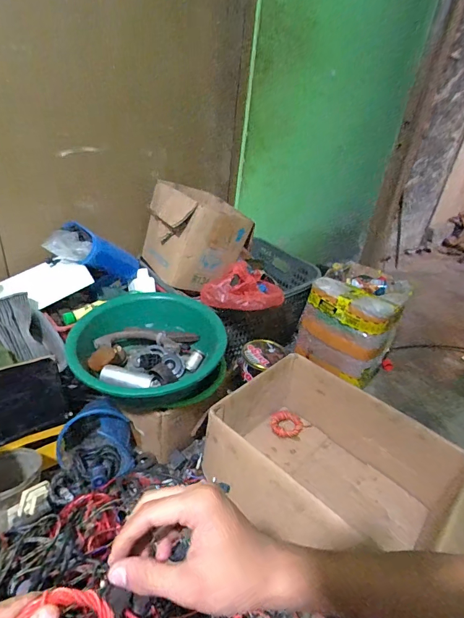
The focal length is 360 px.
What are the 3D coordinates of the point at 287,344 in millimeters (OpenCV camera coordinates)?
(207, 131, 1331)

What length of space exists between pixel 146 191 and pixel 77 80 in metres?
0.342

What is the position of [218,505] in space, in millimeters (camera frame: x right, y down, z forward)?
(-11, 149, 273)

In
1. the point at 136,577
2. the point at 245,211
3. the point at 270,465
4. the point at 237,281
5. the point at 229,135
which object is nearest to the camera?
the point at 136,577

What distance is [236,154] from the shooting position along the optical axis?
134.6 centimetres

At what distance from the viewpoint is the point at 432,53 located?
4.055 ft

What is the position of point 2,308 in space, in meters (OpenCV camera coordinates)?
(-0.521, -0.001, 0.819)

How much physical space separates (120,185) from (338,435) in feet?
3.251

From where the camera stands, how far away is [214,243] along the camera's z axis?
1027 millimetres

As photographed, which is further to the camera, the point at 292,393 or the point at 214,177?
the point at 214,177

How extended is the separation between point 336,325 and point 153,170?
77.3cm

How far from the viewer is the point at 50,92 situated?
90.3 centimetres

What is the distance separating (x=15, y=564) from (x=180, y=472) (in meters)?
0.373

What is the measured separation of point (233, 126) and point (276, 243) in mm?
572

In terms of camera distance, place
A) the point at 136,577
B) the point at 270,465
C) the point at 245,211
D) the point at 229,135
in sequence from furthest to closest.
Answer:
1. the point at 245,211
2. the point at 229,135
3. the point at 270,465
4. the point at 136,577

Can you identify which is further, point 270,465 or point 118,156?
point 118,156

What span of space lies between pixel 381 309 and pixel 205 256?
54.2cm

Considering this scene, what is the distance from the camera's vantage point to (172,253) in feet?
3.444

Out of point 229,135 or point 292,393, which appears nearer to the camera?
point 292,393

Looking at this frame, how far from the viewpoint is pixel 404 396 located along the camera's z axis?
1.222 metres

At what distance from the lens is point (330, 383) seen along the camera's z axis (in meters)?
0.986

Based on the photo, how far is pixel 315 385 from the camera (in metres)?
1.024

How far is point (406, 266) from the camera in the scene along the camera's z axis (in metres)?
2.677
